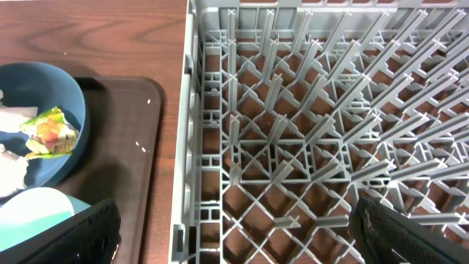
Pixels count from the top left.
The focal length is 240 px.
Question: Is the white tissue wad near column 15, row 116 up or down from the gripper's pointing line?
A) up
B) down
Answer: B

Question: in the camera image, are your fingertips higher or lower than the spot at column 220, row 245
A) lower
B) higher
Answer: B

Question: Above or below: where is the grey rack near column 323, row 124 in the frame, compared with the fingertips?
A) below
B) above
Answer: B

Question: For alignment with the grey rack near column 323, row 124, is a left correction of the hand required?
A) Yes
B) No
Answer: B

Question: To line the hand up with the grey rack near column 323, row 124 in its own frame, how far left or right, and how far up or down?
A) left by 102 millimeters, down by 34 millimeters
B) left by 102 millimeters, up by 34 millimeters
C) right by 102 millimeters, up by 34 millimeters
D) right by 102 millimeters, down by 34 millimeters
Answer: D

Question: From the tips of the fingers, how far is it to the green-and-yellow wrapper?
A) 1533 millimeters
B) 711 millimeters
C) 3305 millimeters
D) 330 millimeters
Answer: D

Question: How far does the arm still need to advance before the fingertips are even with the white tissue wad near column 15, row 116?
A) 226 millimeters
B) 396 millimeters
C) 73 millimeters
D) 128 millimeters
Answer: A

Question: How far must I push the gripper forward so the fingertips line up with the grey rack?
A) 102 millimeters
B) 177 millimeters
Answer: B

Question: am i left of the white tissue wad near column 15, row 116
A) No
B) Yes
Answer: A

